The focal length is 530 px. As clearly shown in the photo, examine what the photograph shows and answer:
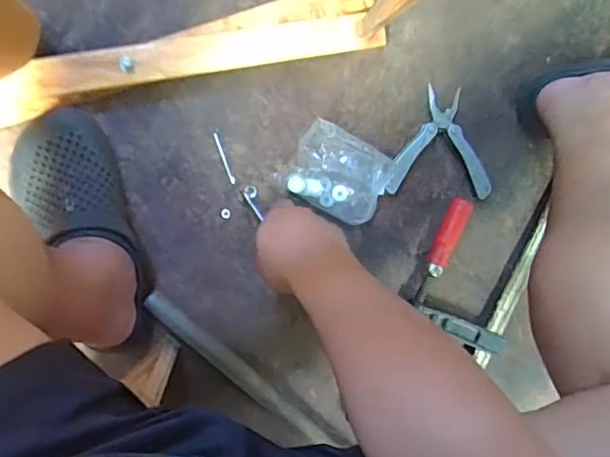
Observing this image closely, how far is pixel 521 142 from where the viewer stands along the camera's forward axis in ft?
2.334

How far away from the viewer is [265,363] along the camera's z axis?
2.284 ft

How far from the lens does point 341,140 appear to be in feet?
2.075

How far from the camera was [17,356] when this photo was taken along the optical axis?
11.71 inches

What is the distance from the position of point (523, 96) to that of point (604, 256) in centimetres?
29.8

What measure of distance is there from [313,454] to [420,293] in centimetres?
32.0

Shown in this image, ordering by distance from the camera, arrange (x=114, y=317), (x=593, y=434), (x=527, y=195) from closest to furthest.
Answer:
(x=593, y=434) → (x=114, y=317) → (x=527, y=195)

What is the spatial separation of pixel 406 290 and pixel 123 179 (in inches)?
15.29

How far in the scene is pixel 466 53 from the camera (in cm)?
68.2

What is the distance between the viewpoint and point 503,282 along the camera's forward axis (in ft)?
2.376

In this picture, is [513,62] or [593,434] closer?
[593,434]

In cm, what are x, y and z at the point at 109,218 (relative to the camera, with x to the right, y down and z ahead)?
(-21.5, -1.1, 59.1)

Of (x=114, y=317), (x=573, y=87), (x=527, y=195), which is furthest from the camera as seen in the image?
(x=527, y=195)

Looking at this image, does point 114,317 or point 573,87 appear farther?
point 573,87

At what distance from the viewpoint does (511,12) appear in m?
0.702

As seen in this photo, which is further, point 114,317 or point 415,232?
point 415,232

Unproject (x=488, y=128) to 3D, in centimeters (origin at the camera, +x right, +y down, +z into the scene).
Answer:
(25.0, -13.6, 72.4)

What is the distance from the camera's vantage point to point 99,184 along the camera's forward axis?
0.595m

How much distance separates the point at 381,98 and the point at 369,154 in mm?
90

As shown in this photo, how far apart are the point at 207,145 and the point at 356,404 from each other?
38.6 centimetres

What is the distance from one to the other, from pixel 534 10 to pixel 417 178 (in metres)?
0.269

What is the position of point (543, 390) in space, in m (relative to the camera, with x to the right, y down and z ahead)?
(0.298, 0.203, 0.666)

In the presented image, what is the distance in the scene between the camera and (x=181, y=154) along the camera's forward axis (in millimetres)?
656
